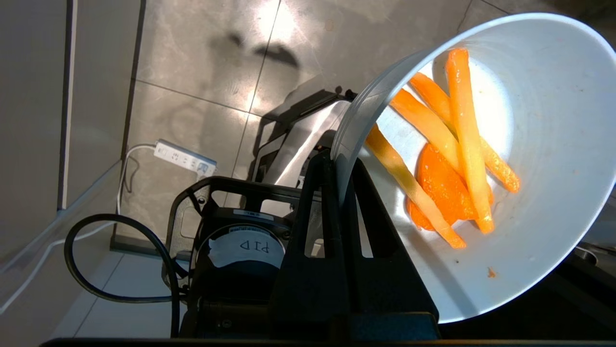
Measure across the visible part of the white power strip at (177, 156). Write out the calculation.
True size ≈ 21.3 cm
Edges: (155, 147), (214, 171)
Size in pixels = √((214 − 155)² + (171 − 147)²) = 64 px
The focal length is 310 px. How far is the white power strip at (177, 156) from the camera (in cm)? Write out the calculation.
Depth = focal length × true size ÷ size in pixels = 310 × 21.3 ÷ 64 = 103.2 cm
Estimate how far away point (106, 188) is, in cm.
92.6
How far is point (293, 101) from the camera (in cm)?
110.2
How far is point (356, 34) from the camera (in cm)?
103.4
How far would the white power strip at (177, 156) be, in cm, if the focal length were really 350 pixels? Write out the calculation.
Depth = focal length × true size ÷ size in pixels = 350 × 21.3 ÷ 64 = 116.5 cm
